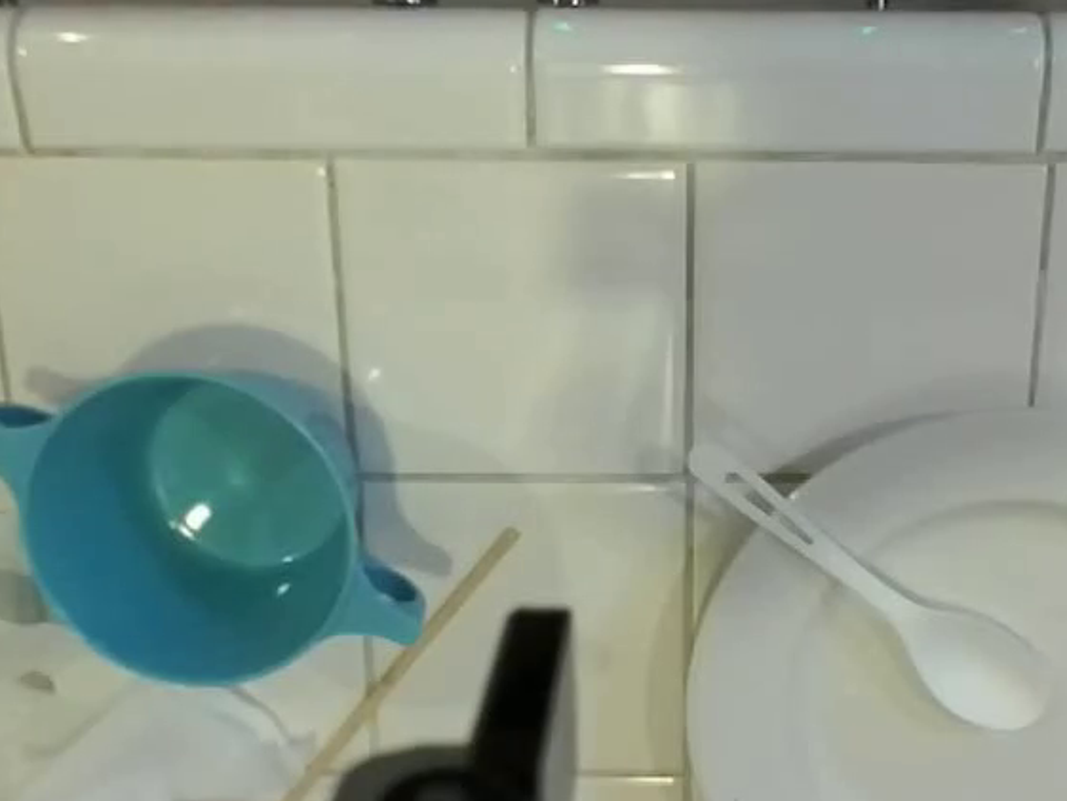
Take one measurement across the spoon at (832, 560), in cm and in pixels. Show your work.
True size: about 15.2 cm
Edges: (691, 454), (1039, 715)
Apparent size = sqrt((1039 - 691)^2 + (715 - 454)^2) = 435 px
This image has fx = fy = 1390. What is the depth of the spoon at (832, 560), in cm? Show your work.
Distance = focal length * true size / apparent size = 1390 * 15.2 / 435 = 48.6 cm
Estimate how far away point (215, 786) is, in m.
0.505
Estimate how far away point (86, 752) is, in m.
0.501
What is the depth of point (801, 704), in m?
0.480
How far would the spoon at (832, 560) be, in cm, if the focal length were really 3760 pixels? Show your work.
Distance = focal length * true size / apparent size = 3760 * 15.2 / 435 = 131.4 cm
